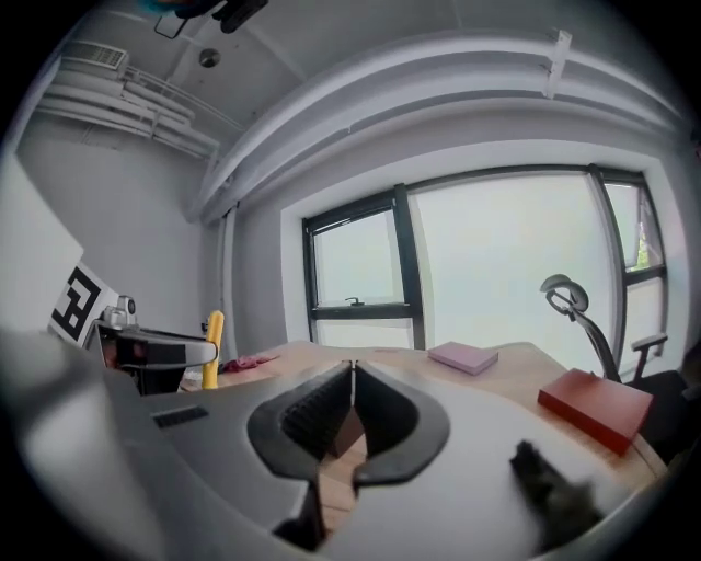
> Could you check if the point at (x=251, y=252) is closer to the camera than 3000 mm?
Yes
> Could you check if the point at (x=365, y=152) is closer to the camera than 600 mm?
No
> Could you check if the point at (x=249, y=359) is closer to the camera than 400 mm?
No
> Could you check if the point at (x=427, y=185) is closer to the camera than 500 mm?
No
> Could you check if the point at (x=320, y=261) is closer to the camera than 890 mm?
No
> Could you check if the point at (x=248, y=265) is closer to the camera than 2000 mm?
Yes
